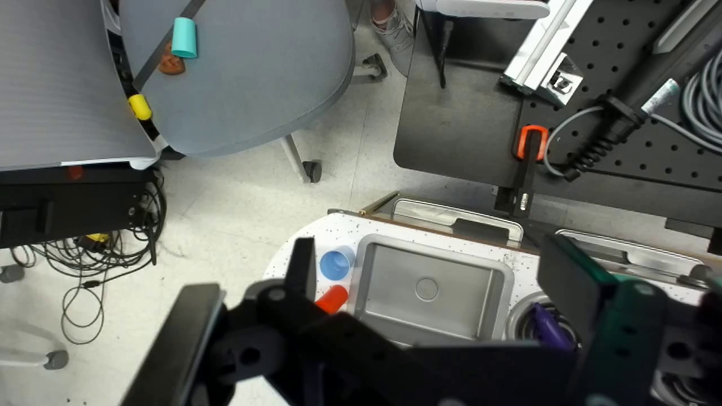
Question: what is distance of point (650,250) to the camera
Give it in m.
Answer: The camera is 0.721m from point (650,250).

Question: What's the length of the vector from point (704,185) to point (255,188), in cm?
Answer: I'd say 114.0cm.

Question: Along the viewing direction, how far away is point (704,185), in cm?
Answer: Estimated at 45.0cm.

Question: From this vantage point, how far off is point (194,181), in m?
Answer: I'd say 1.393m.

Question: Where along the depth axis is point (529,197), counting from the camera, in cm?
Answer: 46.1cm.

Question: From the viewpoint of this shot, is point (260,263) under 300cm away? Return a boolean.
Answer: True

